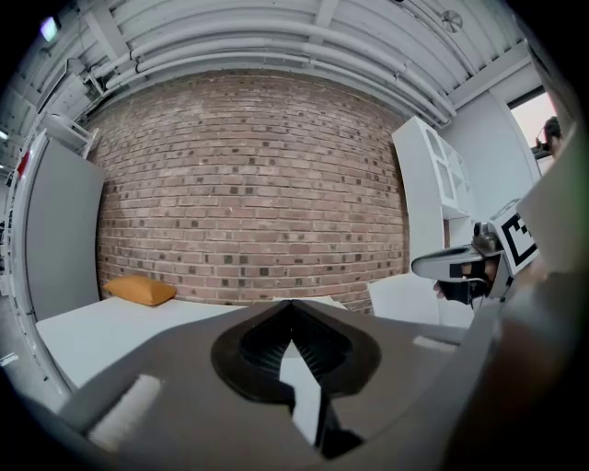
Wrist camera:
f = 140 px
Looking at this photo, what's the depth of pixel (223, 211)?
From the lens, pixel (223, 211) is about 25.6 inches away.
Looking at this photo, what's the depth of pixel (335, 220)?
From the lens, pixel (335, 220) is about 29.8 inches away.
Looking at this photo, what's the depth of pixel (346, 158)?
From the lens, pixel (346, 158) is about 31.8 inches away.
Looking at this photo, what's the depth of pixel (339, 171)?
From the lens, pixel (339, 171) is about 31.0 inches away.
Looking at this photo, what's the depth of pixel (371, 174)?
From the lens, pixel (371, 174) is about 32.9 inches away.
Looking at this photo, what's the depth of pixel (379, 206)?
From the lens, pixel (379, 206) is about 32.6 inches away.
